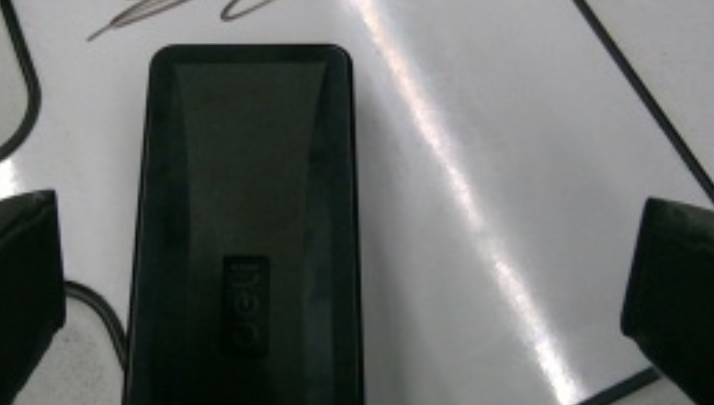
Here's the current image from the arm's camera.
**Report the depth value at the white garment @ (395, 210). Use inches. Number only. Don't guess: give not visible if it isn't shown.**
not visible

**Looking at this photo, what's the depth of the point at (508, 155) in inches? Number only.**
6.8

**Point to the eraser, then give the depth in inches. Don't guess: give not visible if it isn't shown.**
(249, 238), 5.1in

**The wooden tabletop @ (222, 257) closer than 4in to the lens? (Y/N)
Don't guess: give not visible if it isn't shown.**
not visible

